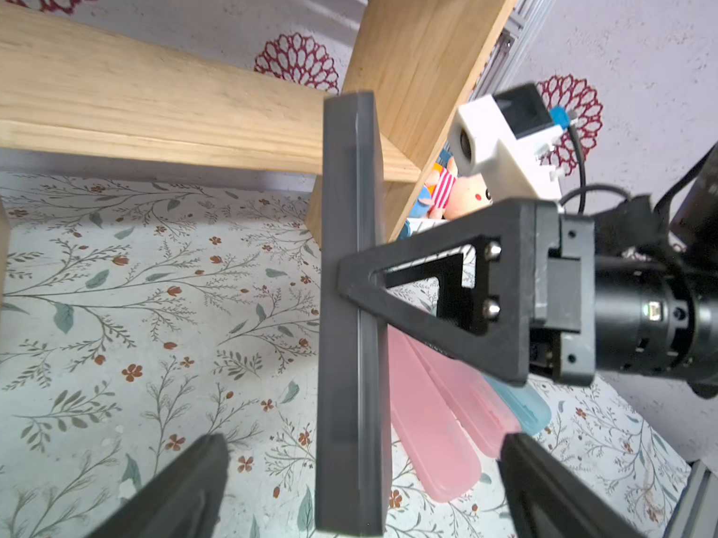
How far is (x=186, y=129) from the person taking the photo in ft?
0.769

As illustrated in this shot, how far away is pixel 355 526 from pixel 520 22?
84.0 centimetres

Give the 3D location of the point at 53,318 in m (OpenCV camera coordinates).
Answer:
(-0.289, 0.044, 0.311)

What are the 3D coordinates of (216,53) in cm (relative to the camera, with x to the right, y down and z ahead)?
(-21.7, -30.9, 49.6)

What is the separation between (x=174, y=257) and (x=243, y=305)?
10.7 centimetres

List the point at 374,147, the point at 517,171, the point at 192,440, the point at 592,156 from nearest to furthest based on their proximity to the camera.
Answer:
1. the point at 374,147
2. the point at 517,171
3. the point at 192,440
4. the point at 592,156

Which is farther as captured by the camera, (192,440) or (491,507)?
(491,507)

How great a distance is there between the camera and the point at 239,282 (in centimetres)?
42.3

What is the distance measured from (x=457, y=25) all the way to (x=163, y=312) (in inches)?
16.08

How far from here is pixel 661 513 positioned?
15.84 inches

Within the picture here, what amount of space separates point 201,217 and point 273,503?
1.220ft

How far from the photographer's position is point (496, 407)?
416 millimetres

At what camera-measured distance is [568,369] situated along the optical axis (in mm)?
119

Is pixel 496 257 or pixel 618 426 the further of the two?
pixel 618 426

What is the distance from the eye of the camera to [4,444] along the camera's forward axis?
0.240 m

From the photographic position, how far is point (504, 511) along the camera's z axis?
335 millimetres

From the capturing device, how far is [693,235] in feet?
0.487

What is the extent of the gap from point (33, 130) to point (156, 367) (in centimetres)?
20.8

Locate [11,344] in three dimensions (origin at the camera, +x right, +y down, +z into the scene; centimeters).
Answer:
(-30.0, 6.2, 28.4)

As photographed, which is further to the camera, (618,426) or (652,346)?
(618,426)

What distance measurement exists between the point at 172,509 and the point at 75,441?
26.5 centimetres

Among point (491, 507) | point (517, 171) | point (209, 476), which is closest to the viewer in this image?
point (209, 476)

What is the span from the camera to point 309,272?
0.483 m
